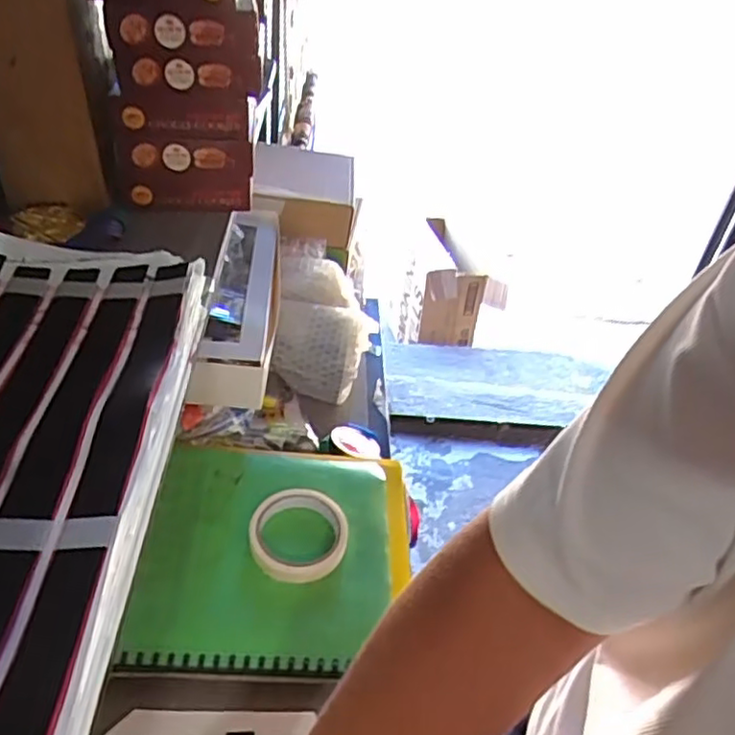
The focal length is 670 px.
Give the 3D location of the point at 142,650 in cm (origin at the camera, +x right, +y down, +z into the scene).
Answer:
(-19.0, 23.8, 56.5)

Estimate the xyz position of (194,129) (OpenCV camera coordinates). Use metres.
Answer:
(-0.163, -0.224, 0.630)

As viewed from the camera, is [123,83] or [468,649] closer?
[468,649]

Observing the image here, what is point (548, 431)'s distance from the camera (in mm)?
2014

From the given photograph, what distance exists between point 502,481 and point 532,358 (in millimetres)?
819

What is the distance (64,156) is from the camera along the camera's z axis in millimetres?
618

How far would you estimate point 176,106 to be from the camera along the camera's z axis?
621 mm

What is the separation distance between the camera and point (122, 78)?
0.617 meters

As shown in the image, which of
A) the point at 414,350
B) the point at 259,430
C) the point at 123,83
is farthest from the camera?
the point at 414,350

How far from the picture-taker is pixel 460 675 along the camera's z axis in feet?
1.125

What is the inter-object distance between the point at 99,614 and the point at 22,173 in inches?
18.37

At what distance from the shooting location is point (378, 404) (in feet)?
3.065

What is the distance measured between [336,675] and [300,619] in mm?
61

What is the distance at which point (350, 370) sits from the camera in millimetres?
866

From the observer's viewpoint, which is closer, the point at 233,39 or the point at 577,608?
the point at 577,608

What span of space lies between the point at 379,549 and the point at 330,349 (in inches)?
10.62

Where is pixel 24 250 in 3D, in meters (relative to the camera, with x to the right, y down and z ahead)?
(-0.272, -0.092, 0.530)

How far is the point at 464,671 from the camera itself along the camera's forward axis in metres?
0.343

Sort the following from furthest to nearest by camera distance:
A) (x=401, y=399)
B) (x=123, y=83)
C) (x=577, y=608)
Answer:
(x=401, y=399)
(x=123, y=83)
(x=577, y=608)

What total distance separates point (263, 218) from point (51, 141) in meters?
0.323

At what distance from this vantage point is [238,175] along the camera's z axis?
653 mm

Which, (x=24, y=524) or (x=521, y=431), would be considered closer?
(x=24, y=524)

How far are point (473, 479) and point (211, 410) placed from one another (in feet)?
4.092
